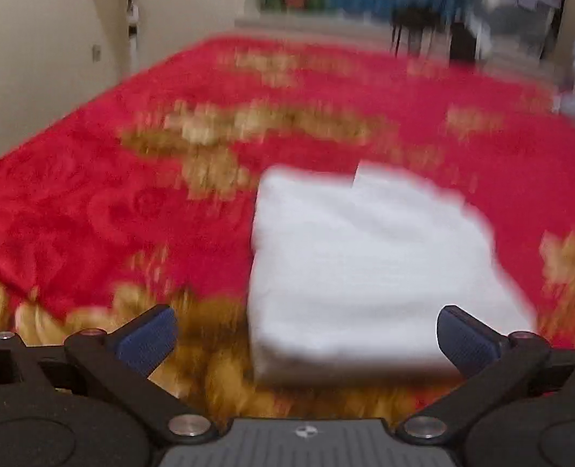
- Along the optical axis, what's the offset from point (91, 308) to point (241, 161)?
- The additional distance from the camera to point (241, 161), beyond point (91, 308), is 27.2 cm.
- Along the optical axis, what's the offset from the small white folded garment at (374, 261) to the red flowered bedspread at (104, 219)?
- The additional distance from the camera to the red flowered bedspread at (104, 219), beyond the small white folded garment at (374, 261), is 8.9 cm.
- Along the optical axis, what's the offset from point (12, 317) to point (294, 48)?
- The additional distance from the camera to point (294, 48), beyond point (12, 317), is 112.8 cm.
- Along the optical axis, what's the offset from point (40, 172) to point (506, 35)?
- The additional distance from the camera to point (506, 35), beyond point (40, 172), is 137.5 cm.
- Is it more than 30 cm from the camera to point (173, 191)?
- yes
